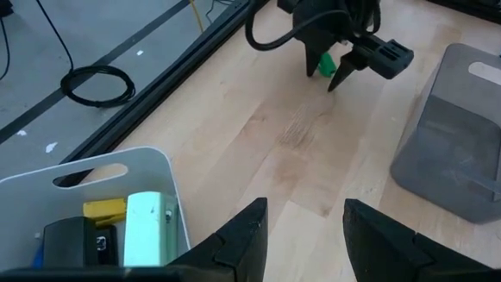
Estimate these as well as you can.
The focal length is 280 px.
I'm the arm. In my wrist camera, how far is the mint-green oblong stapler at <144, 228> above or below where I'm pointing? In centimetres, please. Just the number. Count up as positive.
-7.6
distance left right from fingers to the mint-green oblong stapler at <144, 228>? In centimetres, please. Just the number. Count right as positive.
-12.0
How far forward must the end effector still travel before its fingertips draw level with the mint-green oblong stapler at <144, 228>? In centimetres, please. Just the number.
9.7
